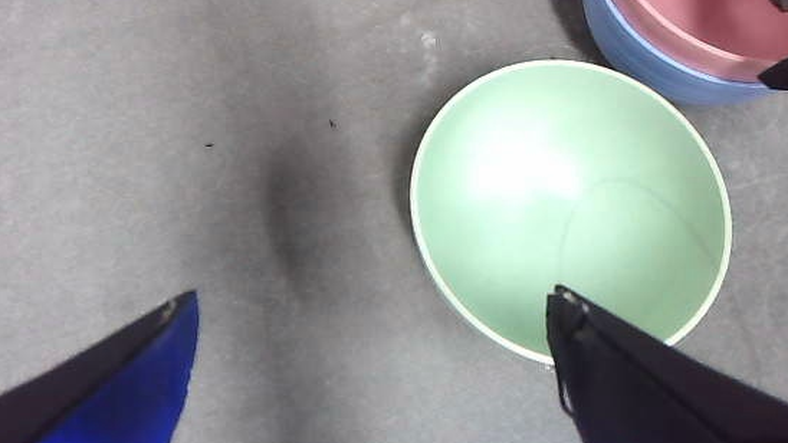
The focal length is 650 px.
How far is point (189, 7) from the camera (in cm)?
42.6
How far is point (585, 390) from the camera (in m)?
0.10
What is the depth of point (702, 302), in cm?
28.9
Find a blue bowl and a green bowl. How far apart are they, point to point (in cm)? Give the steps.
Blue bowl: pixel (627, 51), depth ≈ 35.7 cm
Green bowl: pixel (560, 173), depth ≈ 37.2 cm
Offset in the image plane ≈ 7.4 cm
Depth offset = 37.2 − 35.7 = 1.5 cm
Distance = √(offset in the image plane² + depth offset²) = √(7.4² + 1.5²) = 7.6 cm
